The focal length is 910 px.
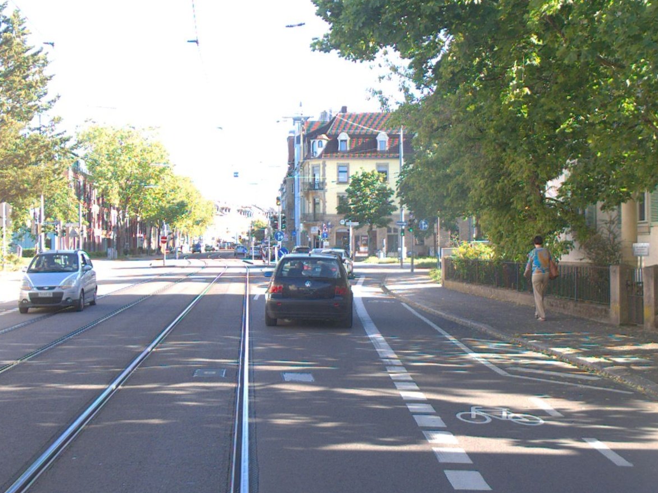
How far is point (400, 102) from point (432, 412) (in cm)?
1714

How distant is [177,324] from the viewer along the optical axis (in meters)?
18.3

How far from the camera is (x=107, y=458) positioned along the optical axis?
660 centimetres

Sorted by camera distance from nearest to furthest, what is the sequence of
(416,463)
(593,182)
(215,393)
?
1. (416,463)
2. (215,393)
3. (593,182)

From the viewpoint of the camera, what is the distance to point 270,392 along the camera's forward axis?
966cm

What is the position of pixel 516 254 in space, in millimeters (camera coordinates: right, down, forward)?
(5008, 196, 24491)

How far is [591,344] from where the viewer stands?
14.3m

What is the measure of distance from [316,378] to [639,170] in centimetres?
632

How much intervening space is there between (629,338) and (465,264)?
51.9 ft

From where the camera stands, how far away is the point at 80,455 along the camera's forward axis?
676 cm

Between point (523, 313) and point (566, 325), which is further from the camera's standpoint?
point (523, 313)

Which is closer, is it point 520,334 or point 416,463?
point 416,463

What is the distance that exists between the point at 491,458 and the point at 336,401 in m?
2.63

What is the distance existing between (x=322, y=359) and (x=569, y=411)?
4.33m

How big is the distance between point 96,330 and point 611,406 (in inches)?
421

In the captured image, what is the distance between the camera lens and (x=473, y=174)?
21.9 metres

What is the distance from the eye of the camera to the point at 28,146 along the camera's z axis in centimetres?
5055

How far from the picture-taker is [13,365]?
12073mm

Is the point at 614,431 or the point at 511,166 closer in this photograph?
the point at 614,431

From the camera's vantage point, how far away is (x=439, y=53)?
13343 mm

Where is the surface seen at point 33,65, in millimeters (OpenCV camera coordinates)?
(-16045, -9363, 48713)

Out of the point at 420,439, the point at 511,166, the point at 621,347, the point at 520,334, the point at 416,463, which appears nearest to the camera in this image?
the point at 416,463

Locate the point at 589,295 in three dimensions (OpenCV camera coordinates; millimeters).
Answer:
(5603, 1001, 19799)
